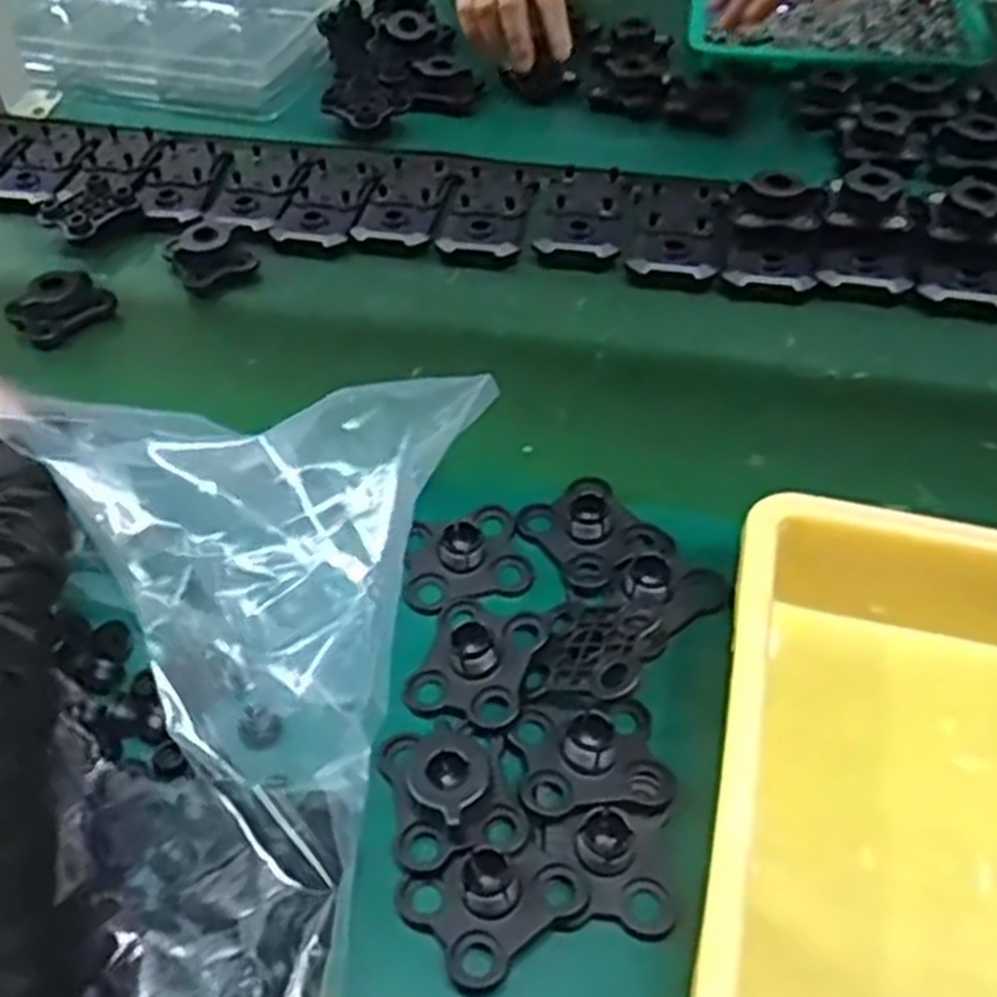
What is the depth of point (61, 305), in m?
0.61
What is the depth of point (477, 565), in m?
0.46
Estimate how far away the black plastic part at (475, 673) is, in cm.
42.5
